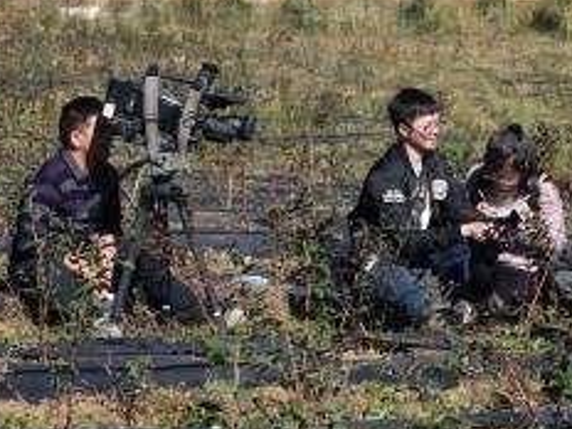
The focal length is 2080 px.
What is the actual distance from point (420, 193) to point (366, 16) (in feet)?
69.6

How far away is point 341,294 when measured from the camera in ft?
28.6

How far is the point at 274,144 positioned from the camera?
17076mm

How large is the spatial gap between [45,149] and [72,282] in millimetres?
6643

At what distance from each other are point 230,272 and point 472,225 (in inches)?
61.3

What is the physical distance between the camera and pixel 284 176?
596 inches

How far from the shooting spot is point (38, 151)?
15.4 meters

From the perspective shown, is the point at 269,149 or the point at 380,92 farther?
the point at 380,92

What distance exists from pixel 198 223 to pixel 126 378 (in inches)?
200

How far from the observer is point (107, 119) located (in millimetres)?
9055

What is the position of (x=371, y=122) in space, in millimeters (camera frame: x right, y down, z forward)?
(793, -862, 19409)

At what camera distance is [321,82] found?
22251 millimetres

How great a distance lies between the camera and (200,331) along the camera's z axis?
28.8 ft

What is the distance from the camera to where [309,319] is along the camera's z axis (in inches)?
337

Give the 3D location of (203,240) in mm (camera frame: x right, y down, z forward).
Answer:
(-477, 149, 11995)

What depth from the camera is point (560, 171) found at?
1538cm

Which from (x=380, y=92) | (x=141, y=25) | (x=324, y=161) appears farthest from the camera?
(x=141, y=25)

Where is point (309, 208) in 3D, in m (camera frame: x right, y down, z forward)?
(0.10, -0.03, 8.91)

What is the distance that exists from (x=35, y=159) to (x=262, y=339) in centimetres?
884

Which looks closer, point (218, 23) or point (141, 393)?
point (141, 393)

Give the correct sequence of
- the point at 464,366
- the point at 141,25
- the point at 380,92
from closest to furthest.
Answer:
1. the point at 464,366
2. the point at 380,92
3. the point at 141,25

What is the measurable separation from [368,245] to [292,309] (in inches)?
32.5

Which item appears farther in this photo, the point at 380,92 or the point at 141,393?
the point at 380,92
